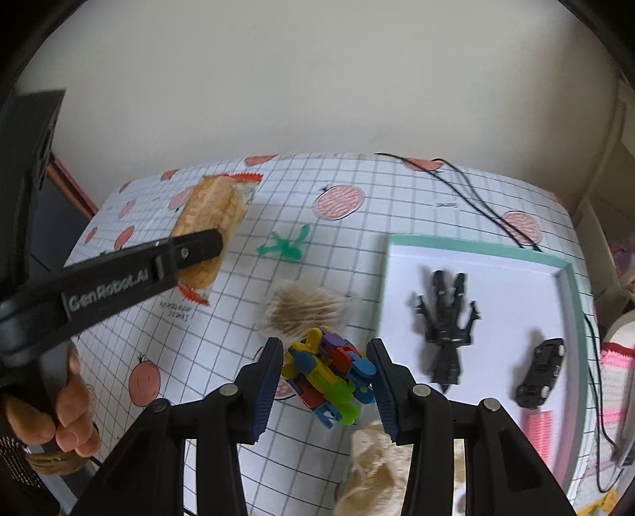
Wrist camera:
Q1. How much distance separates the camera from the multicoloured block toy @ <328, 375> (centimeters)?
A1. 10.5

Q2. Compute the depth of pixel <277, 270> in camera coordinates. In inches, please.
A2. 10.8

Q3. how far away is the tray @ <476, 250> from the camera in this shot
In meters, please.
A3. 0.211

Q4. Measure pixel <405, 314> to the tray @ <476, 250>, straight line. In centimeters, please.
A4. 10.2

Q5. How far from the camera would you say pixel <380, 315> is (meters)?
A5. 0.218

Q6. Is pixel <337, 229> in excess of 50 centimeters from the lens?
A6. no

